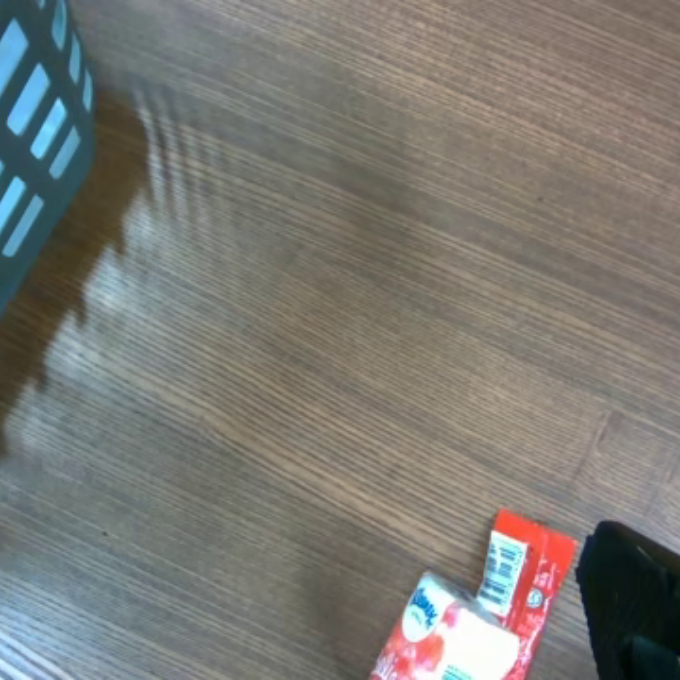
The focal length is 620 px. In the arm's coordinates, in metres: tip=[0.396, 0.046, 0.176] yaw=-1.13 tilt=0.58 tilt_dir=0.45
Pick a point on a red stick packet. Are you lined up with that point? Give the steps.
Red stick packet: at (529, 560)
Spot straight below the gripper: (282, 467)
Gap right in the picture ≈ 0.110 m
Gap up in the picture ≈ -0.040 m
Picture right, in the arm's axes = (cos(yaw), sin(yaw)) = (cos(-1.13), sin(-1.13)) = (0.427, -0.904)
Picture up, in the arm's axes = (-sin(yaw), cos(yaw)) = (0.904, 0.427)
Move = gap right * picture right + gap up * picture up = 0.110 * (0.427, -0.904) + (-0.040) * (0.904, 0.427) = (0.011, -0.117) m
Target = tip + move = (0.396, 0.046) + (0.011, -0.117) = (0.407, -0.071) m
Length of the move = sqrt(0.011^2 + (-0.117)^2) = 0.118 m
Lined up (within 0.02 m)? 0.118 >= 0.02, so no
